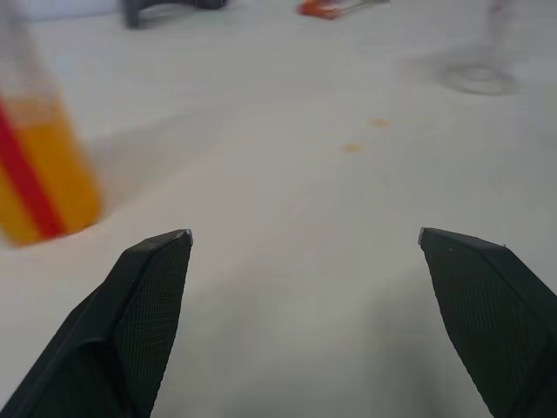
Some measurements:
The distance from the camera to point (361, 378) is 11.0 cm.
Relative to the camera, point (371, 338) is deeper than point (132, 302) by 5.3 cm.
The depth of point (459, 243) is 8.4 cm.
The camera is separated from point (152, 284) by 7.3 cm.
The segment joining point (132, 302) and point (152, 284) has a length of 0.9 cm.
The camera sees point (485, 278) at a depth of 7.3 cm.
